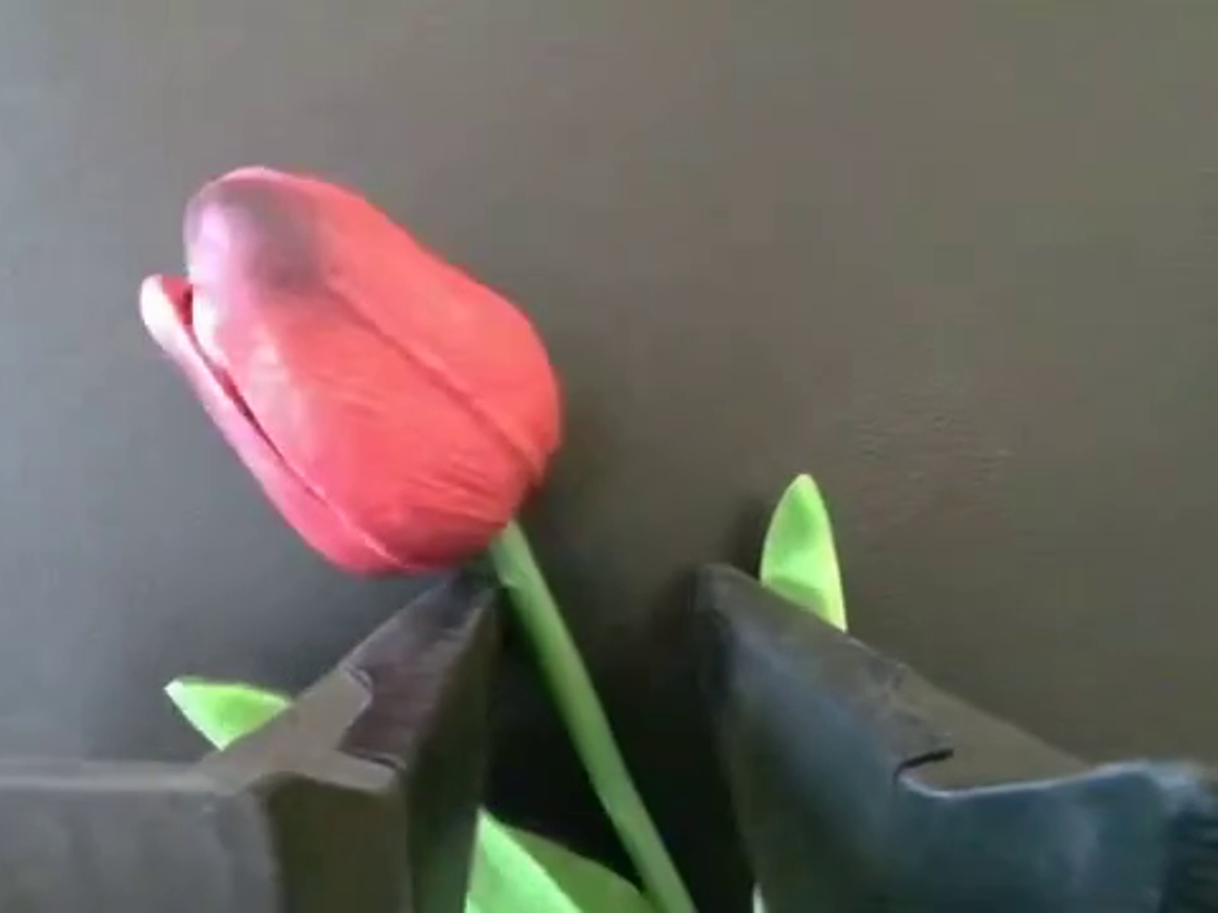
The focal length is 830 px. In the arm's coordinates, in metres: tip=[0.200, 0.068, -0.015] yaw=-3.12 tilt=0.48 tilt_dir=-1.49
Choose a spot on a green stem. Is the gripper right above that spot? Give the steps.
Green stem: pixel (564, 670)
Where the gripper would land: (609, 606)
Error right in the image ≈ -0.006 m
Error up in the image ≈ -0.007 m
Image right, in the arm's axes = (cos(yaw), sin(yaw)) = (cos(-3.12), sin(-3.12)) = (-1.000, -0.022)
Image up, in the arm's axes = (-sin(yaw), cos(yaw)) = (0.022, -1.000)
Move = error right × image right + error up × image up = -0.006 × (-1.000, -0.022) + (-0.007) × (0.022, -1.000) = (0.006, 0.007) m
Goal = tip + move = (0.200, 0.068) + (0.006, 0.007) = (0.206, 0.075) m
Distance to move = √(0.006² + 0.007²) = 0.009 m
Lined up (within 0.02 m)? 0.009 < 0.02, so yes
